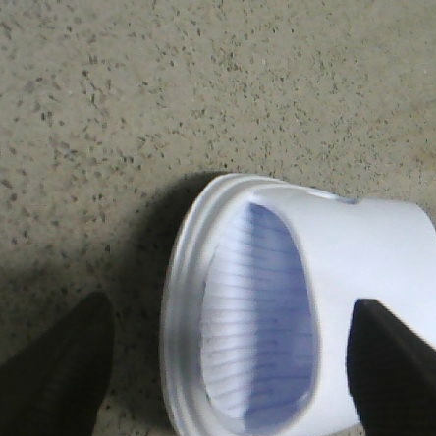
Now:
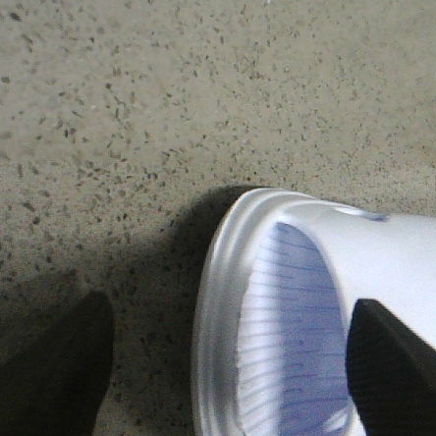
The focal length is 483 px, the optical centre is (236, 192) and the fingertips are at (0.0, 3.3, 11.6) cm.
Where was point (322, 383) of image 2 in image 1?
[296, 361]
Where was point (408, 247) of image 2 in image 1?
[377, 229]
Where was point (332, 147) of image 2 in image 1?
[311, 138]
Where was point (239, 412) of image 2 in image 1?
[203, 381]
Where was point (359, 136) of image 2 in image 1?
[340, 129]
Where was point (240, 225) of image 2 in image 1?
[210, 205]
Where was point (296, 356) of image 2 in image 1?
[269, 334]
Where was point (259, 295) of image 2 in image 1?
[231, 273]
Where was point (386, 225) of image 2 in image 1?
[358, 208]
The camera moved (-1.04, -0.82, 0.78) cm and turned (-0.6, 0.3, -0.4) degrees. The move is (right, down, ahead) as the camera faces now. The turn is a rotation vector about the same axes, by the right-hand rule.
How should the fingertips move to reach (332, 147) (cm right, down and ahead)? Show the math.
In image 1: (311, 138)
Lens distortion: small
Corrected for the turn = (311, 138) rotated by (0.6, -0.3, 0.4) degrees = (309, 133)
Parallax in x = 309 - 332 = -23 px
Pixels from centre = 309 - 236 = 73 px
Depth = (focal length * move right - pixels from centre * move ahead) / parallax = (483 * (-1.04) - 73 * 0.78) / (-23) = (-502.32 - 56.94) / (-23) = -559.26 / (-23) = 24.3 cm
Right of the camera = (x - centre x) * depth / focal length = (332 - 236) * 24.3 / 483 = 4.8 cm
Down from the camera = (y - centre y) * depth / focal length = (147 - 192) * 24.3 / 483 = -2.3 cm
From the fingertips = (right, down, depth) - fingertips = (4.8, -2.3, 24.3) - (0.0, 3.3, 11.6) = (4.8, -5.6, 12.7) cm
Would closing now pinch that exact spot? no
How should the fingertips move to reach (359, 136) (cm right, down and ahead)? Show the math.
In image 1: (340, 129)
Lens distortion: small
Corrected for the turn = (340, 129) rotated by (0.6, -0.3, 0.4) degrees = (338, 125)
Parallax in x = 338 - 359 = -21 px
Pixels from centre = 338 - 236 = 102 px
Depth = (focal length * move right - pixels from centre * move ahead) / parallax = (483 * (-1.04) - 102 * 0.78) / (-21) = (-502.32 - 79.56) / (-21) = -581.88 / (-21) = 27.7 cm
Right of the camera = (x - centre x) * depth / focal length = (359 - 236) * 27.7 / 483 = 7.1 cm
Down from the camera = (y - centre y) * depth / focal length = (136 - 192) * 27.7 / 483 = -3.2 cm
From the fingertips = (right, down, depth) - fingertips = (7.1, -3.2, 27.7) - (0.0, 3.3, 11.6) = (7.1, -6.5, 16.1) cm
Would closing now pinch that exact spot? no
